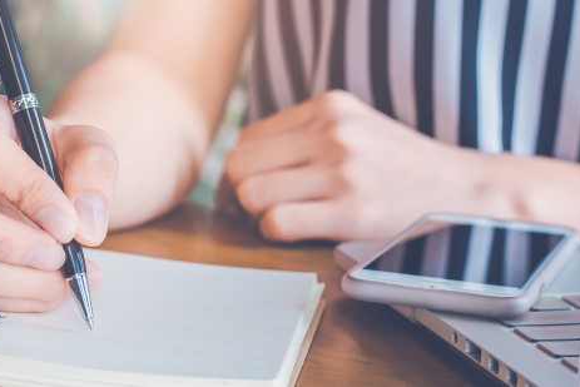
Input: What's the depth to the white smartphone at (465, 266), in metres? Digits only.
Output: 0.626
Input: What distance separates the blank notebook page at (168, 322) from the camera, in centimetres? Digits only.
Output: 56.5
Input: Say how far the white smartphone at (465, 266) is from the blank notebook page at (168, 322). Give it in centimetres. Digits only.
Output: 13.2
